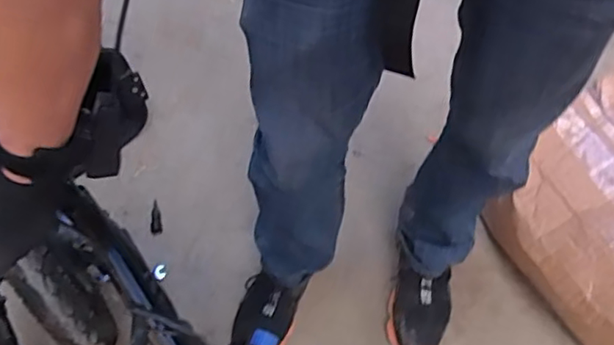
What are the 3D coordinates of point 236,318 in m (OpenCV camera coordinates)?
(-0.125, 0.259, 1.036)

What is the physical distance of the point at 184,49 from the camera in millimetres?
1327

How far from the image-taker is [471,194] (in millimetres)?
813

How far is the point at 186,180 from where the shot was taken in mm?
1228

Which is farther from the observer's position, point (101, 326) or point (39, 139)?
point (101, 326)

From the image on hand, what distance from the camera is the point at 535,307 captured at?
1.031m

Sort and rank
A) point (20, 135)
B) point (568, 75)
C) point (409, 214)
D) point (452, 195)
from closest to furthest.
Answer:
point (20, 135) < point (568, 75) < point (452, 195) < point (409, 214)

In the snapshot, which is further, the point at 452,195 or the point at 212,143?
the point at 212,143

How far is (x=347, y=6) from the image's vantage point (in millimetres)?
527

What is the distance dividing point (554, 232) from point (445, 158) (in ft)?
0.880

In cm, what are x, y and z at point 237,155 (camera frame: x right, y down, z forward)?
(-14.7, -3.5, 124.3)

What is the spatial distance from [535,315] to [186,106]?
819 millimetres

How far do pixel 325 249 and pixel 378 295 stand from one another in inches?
8.21

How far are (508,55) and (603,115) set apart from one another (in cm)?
48.8

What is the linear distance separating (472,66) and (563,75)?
109mm

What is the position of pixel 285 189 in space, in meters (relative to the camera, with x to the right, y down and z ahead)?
(-0.026, 0.021, 0.697)

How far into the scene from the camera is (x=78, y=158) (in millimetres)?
484

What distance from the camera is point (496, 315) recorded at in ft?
3.374

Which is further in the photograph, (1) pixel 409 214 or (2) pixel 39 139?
(1) pixel 409 214

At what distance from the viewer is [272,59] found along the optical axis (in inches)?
23.59

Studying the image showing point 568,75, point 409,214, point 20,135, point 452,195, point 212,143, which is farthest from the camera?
point 212,143

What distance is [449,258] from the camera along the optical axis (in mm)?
960

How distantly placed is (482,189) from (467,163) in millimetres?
51
